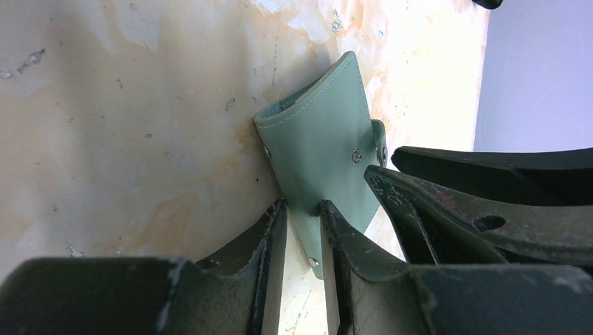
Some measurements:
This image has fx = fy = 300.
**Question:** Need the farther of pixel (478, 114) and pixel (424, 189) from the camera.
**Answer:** Pixel (478, 114)

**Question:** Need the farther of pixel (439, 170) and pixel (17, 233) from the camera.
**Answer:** Pixel (439, 170)

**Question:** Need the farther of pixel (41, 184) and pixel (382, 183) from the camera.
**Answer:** Pixel (382, 183)

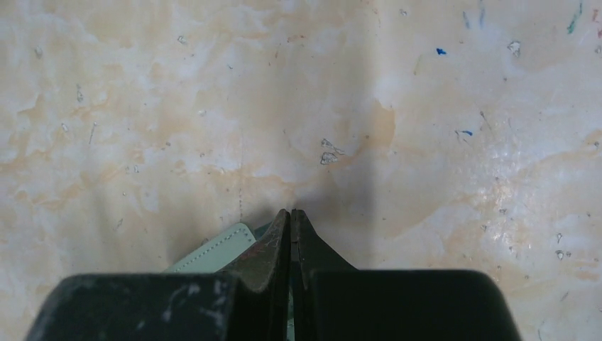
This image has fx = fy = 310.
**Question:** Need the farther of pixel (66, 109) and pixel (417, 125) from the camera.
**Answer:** Pixel (66, 109)

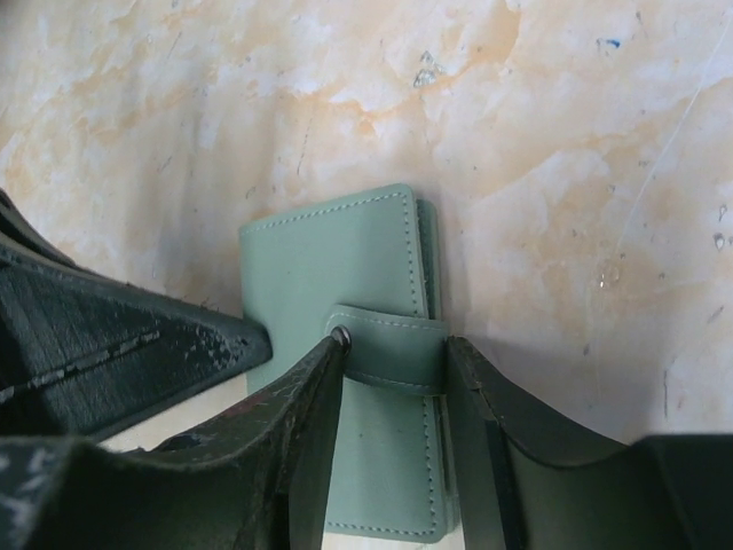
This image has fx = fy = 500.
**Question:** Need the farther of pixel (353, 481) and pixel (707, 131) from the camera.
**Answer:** Pixel (353, 481)

